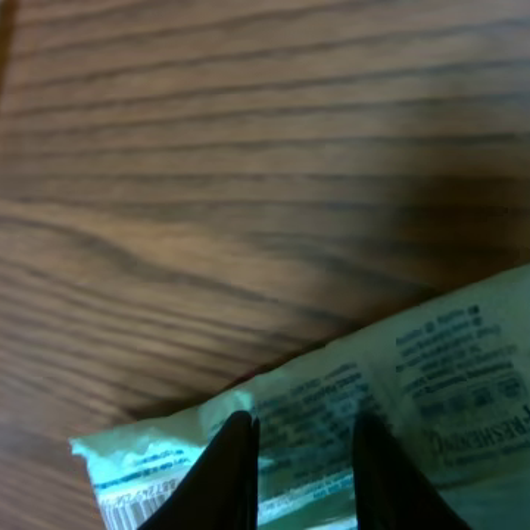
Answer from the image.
Is the green packet leftward or rightward of the gripper?
right
In the approach direction, what's the distance between the fingertips and the green packet? Roughly is fine.
approximately 1 cm
Looking through the gripper camera, what's the vertical distance between the gripper's aim line and the green packet? Roughly is fine.
1 cm up
